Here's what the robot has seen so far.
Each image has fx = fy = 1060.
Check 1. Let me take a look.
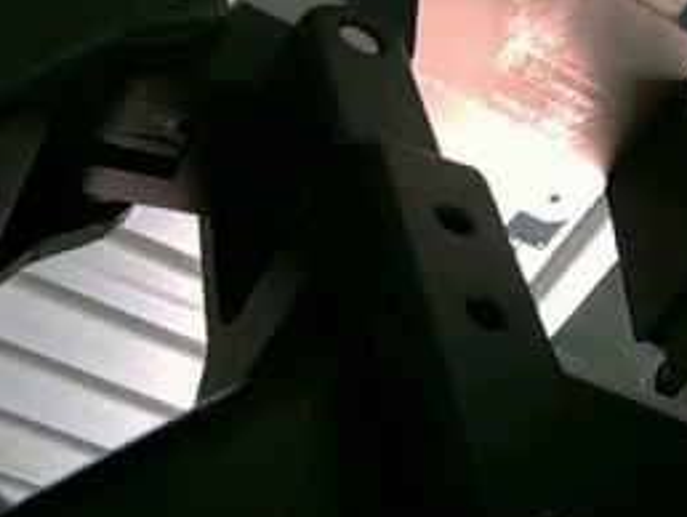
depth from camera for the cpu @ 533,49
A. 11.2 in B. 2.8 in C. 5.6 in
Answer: C
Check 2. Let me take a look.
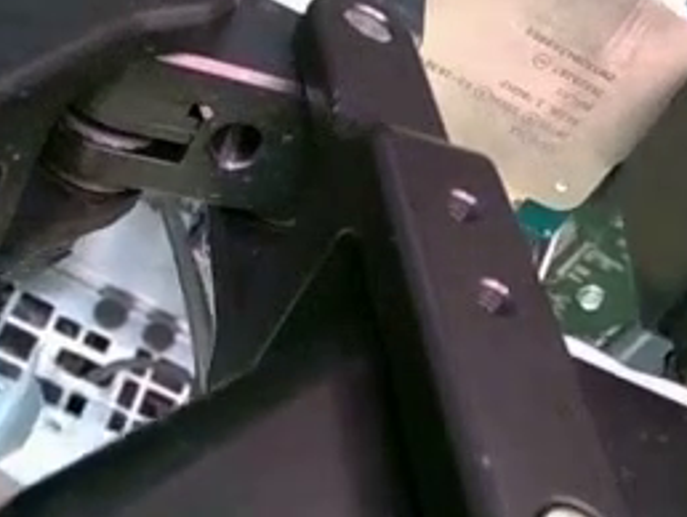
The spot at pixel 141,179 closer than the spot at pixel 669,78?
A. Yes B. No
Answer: A
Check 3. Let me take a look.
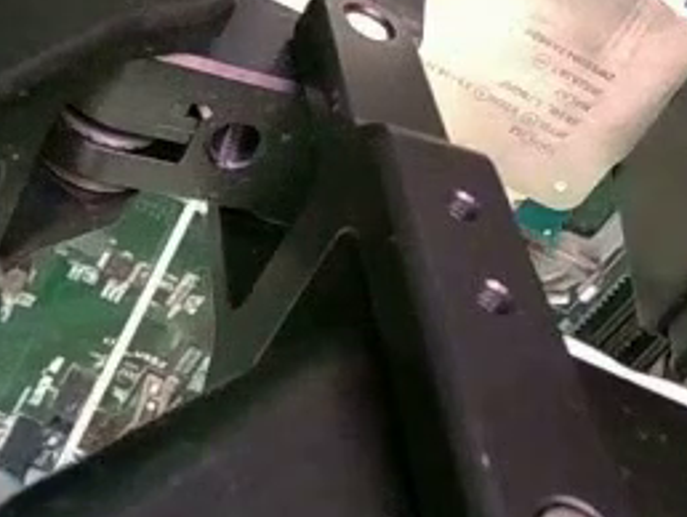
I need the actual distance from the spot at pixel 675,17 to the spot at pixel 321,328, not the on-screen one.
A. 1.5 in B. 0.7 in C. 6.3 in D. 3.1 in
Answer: D
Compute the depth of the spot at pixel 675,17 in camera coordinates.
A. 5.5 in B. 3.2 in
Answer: A
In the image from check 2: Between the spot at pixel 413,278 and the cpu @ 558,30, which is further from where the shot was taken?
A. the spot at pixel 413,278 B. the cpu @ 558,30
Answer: B
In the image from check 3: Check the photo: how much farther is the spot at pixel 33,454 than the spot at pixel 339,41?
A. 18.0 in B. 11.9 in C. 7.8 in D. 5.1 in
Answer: D
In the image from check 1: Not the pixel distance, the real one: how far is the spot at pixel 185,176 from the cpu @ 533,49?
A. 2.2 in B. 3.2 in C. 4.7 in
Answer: A
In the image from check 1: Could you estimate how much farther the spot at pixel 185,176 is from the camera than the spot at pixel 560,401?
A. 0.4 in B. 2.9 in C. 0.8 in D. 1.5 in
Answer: D
